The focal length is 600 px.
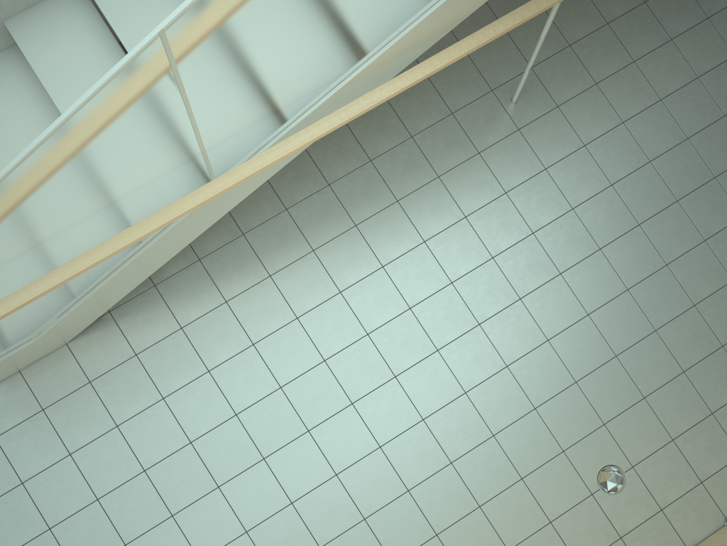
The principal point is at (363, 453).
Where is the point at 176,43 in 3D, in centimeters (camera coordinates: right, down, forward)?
(-70, -153, 225)

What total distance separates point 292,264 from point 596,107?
233 centimetres

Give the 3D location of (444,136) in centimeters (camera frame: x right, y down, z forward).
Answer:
(53, -209, 399)

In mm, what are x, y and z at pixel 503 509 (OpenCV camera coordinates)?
(870, 346, 3760)

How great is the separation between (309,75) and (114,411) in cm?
216

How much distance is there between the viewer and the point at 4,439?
3.64 metres

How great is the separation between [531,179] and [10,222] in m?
3.09

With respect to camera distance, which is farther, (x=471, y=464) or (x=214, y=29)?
(x=471, y=464)

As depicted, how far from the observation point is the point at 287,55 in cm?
263

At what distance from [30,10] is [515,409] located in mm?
3638

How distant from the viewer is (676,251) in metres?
3.99

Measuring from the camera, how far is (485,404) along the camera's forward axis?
3820 mm

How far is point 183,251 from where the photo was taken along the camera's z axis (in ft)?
12.5

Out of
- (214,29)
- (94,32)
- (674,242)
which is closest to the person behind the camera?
(214,29)

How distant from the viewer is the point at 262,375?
3.76 m

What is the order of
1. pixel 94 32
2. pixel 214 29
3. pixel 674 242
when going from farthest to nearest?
pixel 674 242 → pixel 94 32 → pixel 214 29

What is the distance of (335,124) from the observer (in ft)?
10.00

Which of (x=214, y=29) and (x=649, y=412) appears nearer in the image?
(x=214, y=29)

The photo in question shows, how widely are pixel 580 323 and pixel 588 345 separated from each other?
158mm

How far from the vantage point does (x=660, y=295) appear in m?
3.96

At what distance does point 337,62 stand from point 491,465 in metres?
2.33

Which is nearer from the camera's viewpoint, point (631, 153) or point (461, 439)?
point (461, 439)

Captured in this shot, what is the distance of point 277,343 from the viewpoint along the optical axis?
12.4 ft
